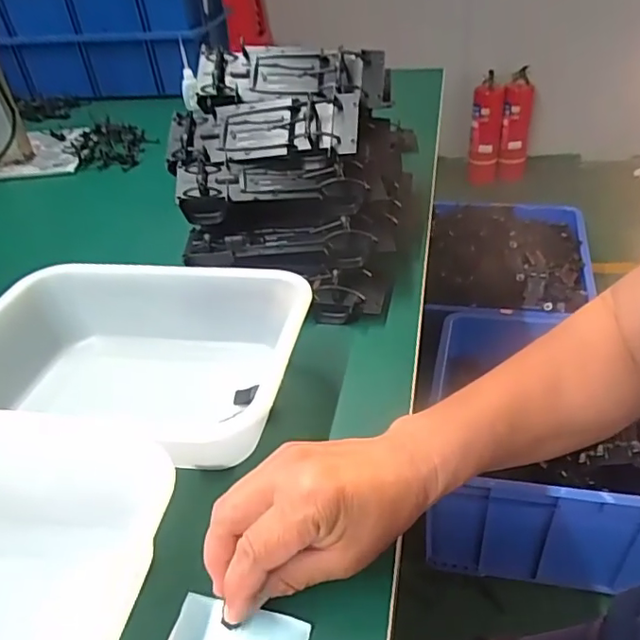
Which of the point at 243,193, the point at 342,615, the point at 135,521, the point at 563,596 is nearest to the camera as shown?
the point at 342,615

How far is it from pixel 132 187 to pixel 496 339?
2.562 feet

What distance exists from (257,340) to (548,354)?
0.790ft

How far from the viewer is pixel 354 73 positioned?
63.3 centimetres

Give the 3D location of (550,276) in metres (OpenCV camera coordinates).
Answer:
(0.574, -0.105, 1.349)

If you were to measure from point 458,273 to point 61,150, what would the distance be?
89.8cm

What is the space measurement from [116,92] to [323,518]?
3.881 ft

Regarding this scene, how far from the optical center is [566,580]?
98.0 cm

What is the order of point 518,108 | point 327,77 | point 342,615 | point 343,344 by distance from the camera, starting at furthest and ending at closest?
point 518,108 → point 327,77 → point 343,344 → point 342,615

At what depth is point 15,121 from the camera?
88.2cm

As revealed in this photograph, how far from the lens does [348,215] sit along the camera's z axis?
1.780 feet

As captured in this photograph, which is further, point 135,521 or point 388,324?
point 388,324

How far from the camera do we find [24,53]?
117.8cm

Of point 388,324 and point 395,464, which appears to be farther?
point 388,324

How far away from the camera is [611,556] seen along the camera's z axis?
91.1cm

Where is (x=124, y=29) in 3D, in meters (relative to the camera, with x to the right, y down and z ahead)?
(-0.356, -0.532, 1.129)

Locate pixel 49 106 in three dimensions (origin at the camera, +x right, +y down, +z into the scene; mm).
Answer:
(-503, -396, 1147)

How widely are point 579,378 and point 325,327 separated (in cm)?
23.5

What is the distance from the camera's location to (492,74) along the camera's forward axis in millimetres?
2509

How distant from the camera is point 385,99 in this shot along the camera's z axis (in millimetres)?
613

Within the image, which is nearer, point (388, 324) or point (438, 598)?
point (388, 324)

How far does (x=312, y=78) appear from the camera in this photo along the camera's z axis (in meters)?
0.613

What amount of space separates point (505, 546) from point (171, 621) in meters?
0.818
